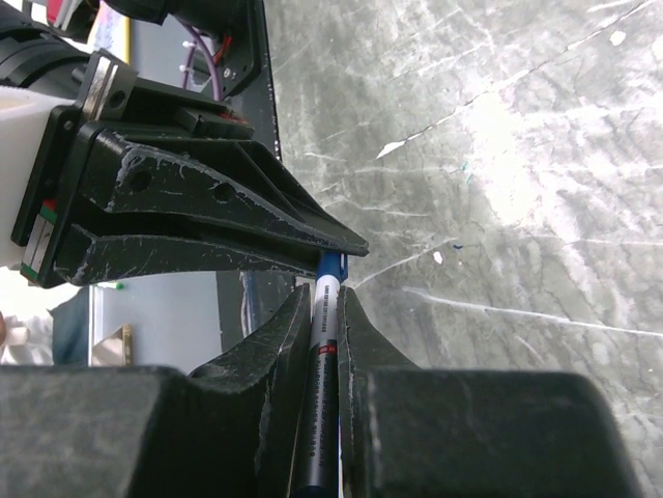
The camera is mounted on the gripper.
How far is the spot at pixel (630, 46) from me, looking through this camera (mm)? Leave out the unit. 192
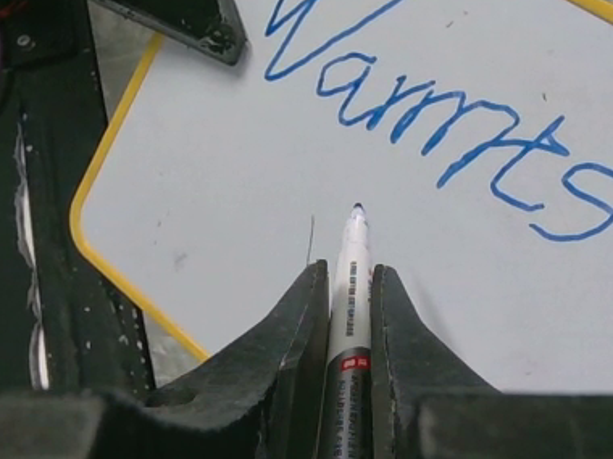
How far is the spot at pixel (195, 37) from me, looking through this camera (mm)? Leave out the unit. 270
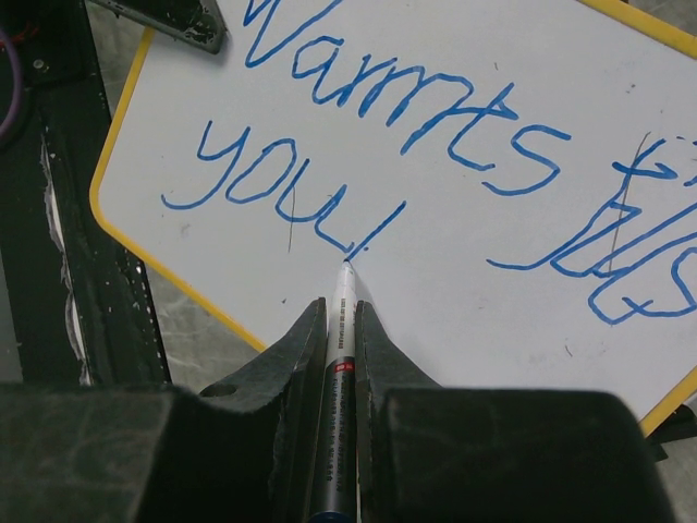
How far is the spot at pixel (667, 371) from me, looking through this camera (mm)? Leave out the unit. 150
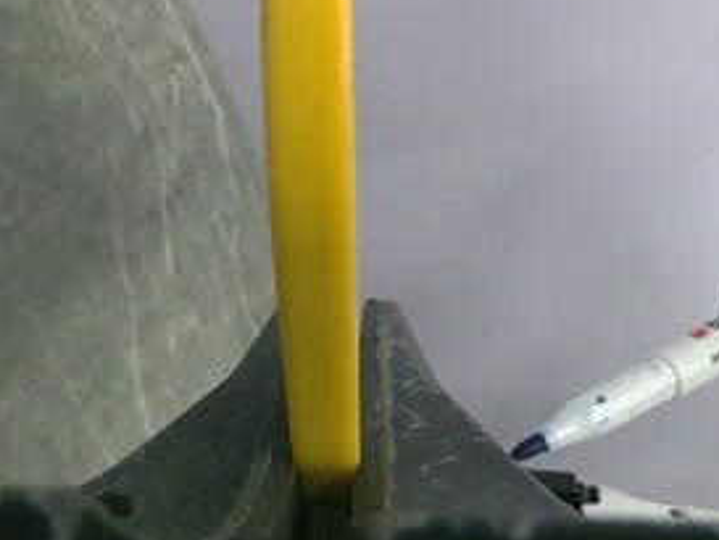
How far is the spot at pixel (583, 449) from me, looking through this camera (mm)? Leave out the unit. 775
